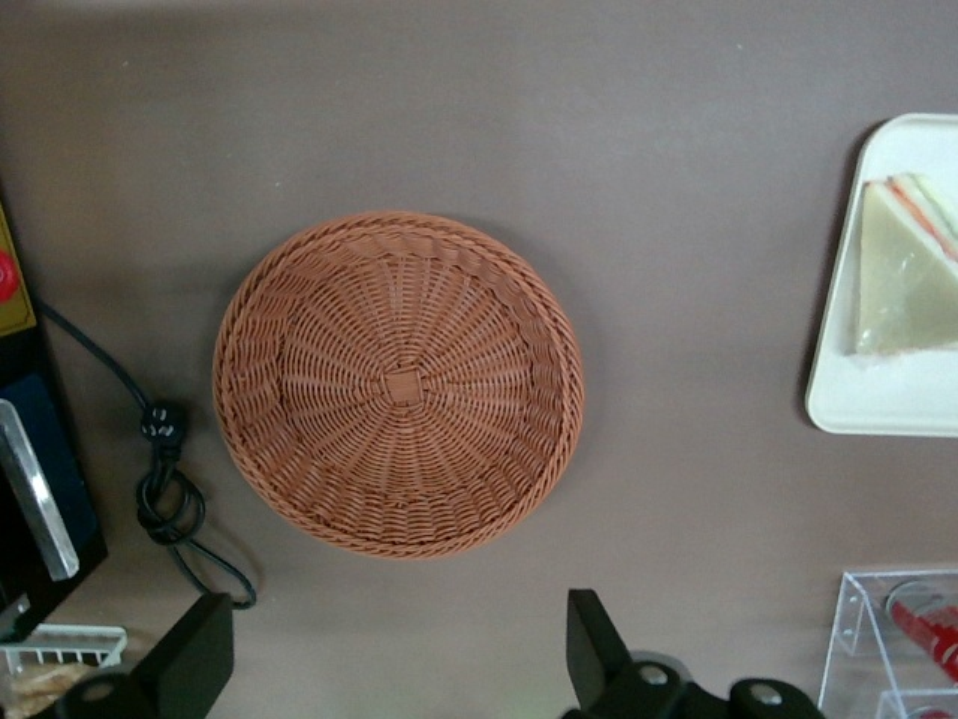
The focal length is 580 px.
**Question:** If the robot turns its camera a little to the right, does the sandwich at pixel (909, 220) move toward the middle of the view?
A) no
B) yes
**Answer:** B

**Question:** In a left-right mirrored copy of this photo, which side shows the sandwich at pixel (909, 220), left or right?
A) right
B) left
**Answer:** B

